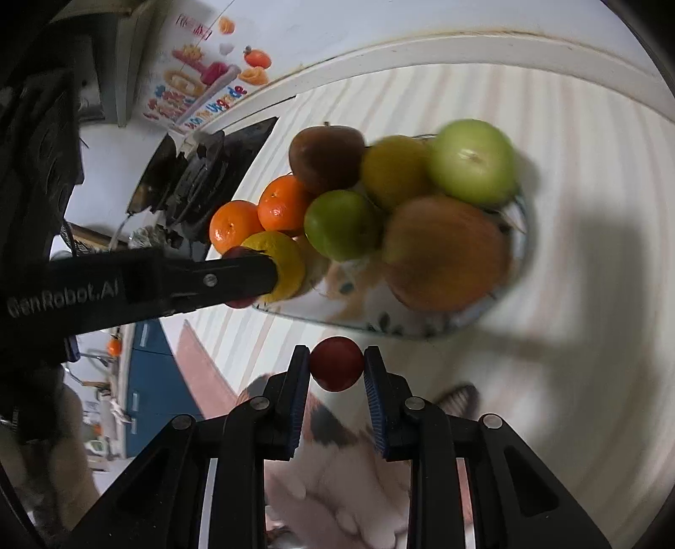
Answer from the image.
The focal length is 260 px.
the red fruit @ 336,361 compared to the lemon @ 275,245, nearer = The red fruit
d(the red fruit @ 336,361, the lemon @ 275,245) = 125 millimetres
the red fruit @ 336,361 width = 25 millimetres
